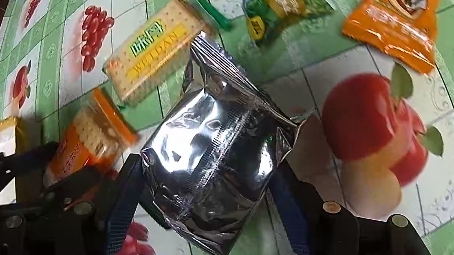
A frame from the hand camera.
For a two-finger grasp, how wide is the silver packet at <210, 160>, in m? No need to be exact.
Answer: 0.05m.
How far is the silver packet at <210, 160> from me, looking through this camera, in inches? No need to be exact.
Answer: 4in.
